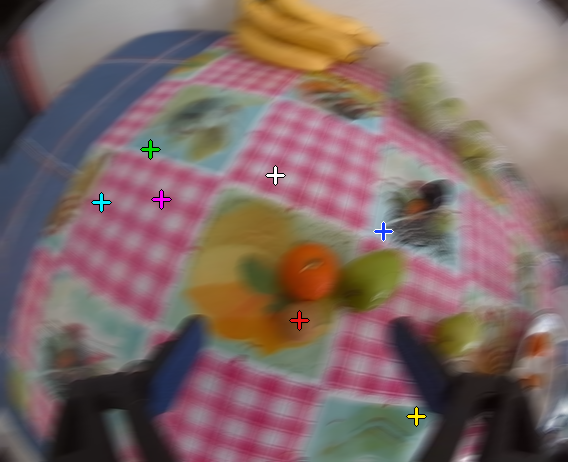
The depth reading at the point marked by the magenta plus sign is 18 centimeters.
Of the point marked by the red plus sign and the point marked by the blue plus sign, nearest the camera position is the point marked by the red plus sign.
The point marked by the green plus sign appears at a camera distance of 20 centimeters.
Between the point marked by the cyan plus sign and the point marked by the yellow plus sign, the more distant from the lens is the point marked by the cyan plus sign.
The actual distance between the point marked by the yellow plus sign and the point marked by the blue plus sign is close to 17 centimeters.
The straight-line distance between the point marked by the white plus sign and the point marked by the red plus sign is 12 centimeters.
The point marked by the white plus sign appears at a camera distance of 20 centimeters.
